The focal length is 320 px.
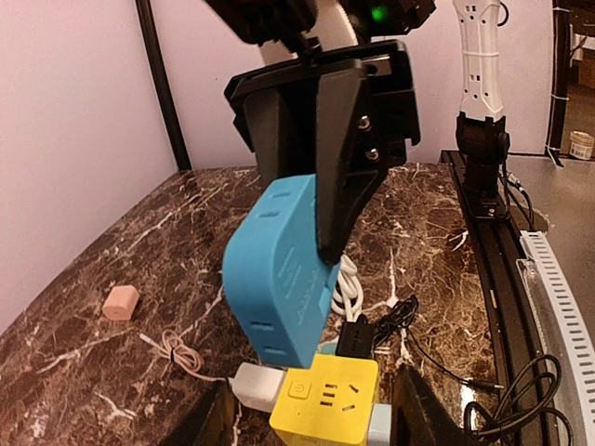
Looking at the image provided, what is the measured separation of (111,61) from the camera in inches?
25.01

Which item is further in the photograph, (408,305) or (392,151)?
(408,305)

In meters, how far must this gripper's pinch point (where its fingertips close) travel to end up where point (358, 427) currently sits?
0.097

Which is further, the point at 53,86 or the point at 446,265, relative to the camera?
the point at 53,86

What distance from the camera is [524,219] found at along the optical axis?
0.421m

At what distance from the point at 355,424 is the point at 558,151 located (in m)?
0.785

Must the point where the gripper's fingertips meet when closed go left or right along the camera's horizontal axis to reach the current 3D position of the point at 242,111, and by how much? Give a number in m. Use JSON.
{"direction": "left", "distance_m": 0.027}

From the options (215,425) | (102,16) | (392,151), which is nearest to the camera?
(215,425)

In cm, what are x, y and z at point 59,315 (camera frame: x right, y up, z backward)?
(-37.0, -14.6, -40.5)

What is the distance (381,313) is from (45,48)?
2.537ft

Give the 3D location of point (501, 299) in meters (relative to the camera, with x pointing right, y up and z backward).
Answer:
(0.248, -0.088, -0.311)

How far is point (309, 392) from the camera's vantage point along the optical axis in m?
0.181

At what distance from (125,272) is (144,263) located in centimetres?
3.6

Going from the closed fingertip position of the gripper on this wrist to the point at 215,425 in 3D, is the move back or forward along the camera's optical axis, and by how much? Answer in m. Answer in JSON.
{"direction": "back", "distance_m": 0.020}

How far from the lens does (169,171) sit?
0.895 meters

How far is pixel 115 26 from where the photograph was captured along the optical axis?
624 mm

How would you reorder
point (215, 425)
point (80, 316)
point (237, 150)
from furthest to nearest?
point (237, 150)
point (80, 316)
point (215, 425)

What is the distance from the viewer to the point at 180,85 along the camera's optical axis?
2.664ft

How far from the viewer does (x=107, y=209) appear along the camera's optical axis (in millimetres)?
670

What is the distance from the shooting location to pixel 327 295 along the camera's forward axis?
12.2 centimetres

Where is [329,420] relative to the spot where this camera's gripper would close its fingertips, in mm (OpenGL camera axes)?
(21, -62, -71)

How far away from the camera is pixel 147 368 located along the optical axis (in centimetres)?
31.4

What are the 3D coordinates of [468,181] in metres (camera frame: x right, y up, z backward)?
(0.312, 0.075, -0.496)

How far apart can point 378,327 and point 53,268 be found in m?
0.612

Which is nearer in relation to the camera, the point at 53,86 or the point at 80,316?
the point at 80,316

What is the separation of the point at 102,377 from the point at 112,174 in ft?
1.734

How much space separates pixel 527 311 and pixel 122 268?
0.596 m
